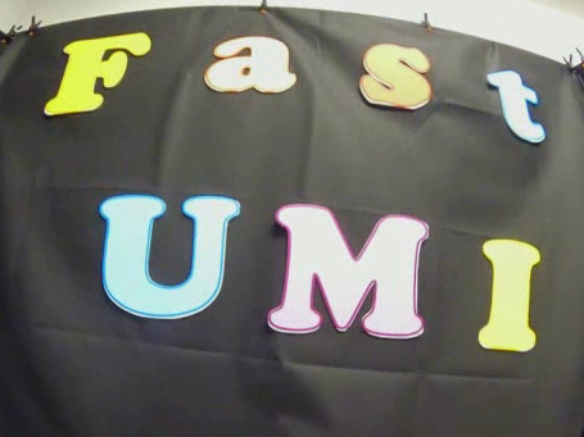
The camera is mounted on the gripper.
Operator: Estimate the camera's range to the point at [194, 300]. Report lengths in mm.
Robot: 855
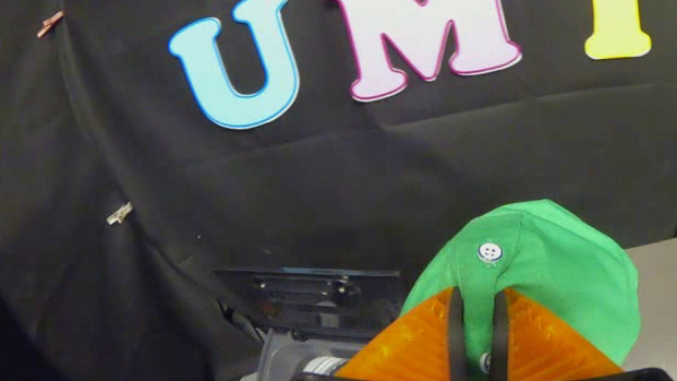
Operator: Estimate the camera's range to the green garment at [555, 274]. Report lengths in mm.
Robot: 122
